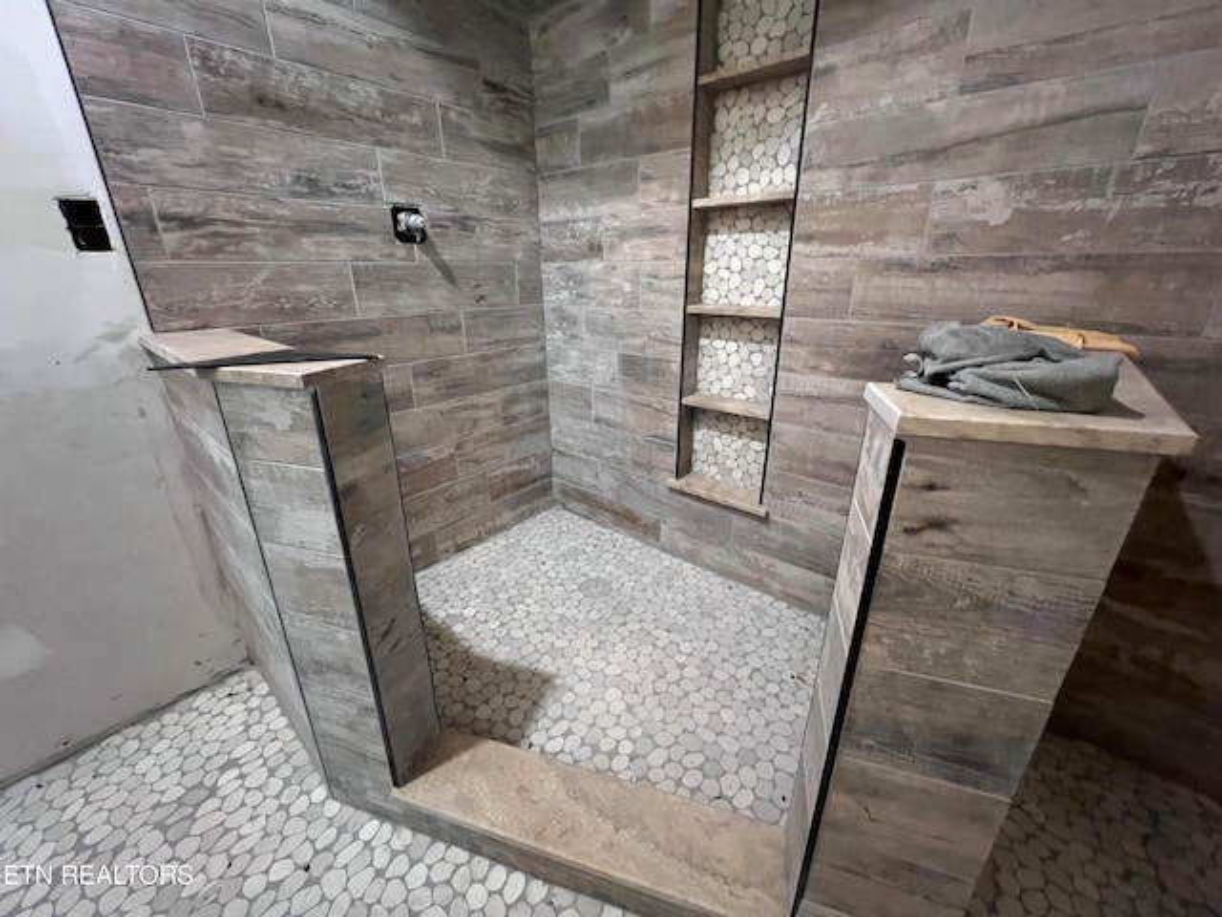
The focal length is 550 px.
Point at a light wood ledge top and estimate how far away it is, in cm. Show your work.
Position in the image: (1045, 428)
Endpoints: (873, 409), (1194, 432)
Span in pixels = √((1194 - 873)² + (432 - 409)²) = 322 px
Actual span ≈ 40.6 cm
Distance = focal length × actual span / span in pixels = 550 × 40.6 / 322 = 69.3 cm
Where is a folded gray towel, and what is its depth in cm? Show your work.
Position in the image: (1011, 369)
Endpoints: (921, 360), (1116, 383)
Span in pixels = √((1116 - 921)² + (383 - 360)²) = 196 px
Actual span ≈ 26.9 cm
Distance = focal length × actual span / span in pixels = 550 × 26.9 / 196 = 75.5 cm
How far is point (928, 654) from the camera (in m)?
0.805
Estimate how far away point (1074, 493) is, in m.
0.697
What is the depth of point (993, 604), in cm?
76.2
